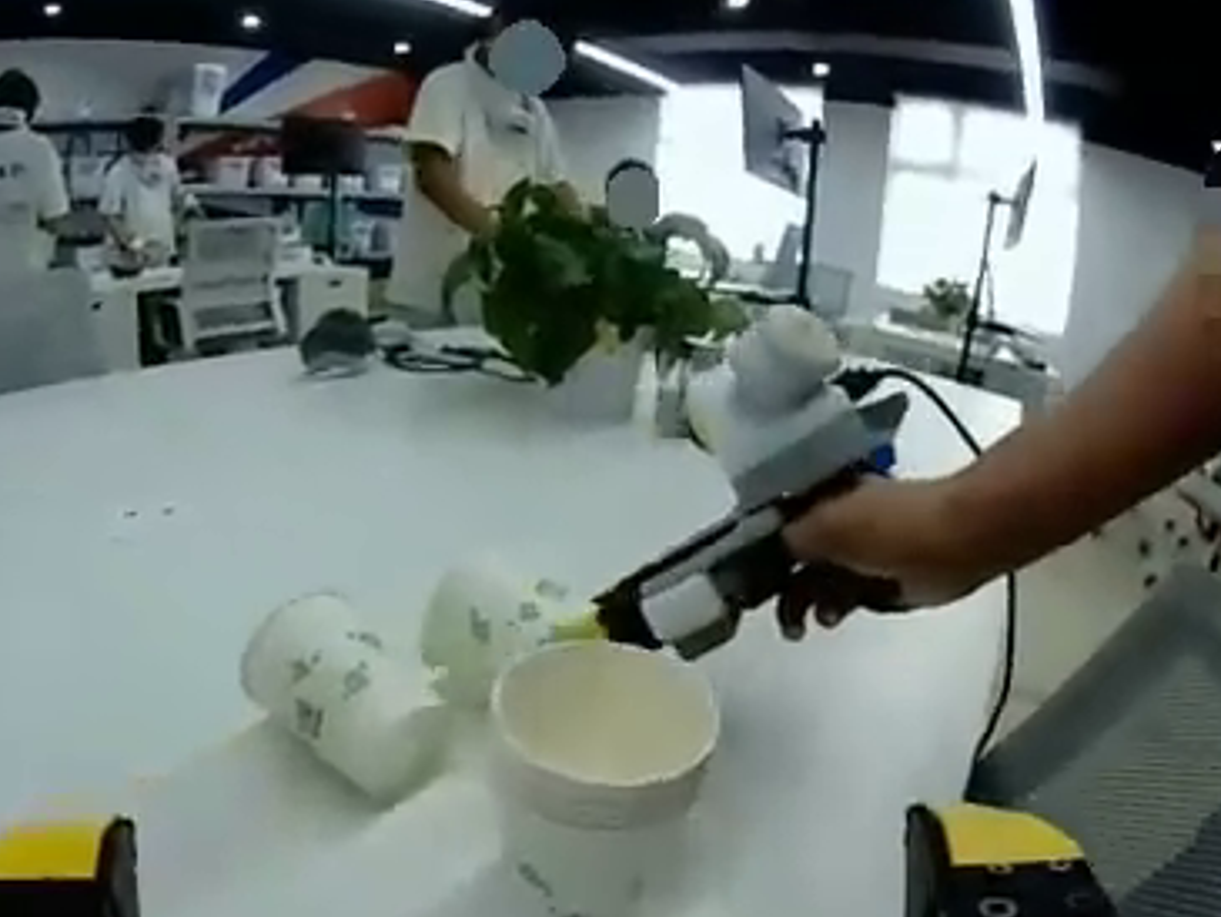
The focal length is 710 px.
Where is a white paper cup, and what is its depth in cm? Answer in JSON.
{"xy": [603, 724], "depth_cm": 24.6}
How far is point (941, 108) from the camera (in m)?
4.292
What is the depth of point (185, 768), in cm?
29.8
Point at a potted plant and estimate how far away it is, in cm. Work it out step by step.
Pixel: (580, 292)
Endpoints: (534, 373), (646, 235)
Apparent size = sqrt((646 - 534)^2 + (373 - 235)^2) = 178 px
Actual size: about 22.5 cm
Distance from the camera = focal length * actual size / apparent size = 710 * 22.5 / 178 = 89.7 cm
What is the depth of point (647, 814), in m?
0.196
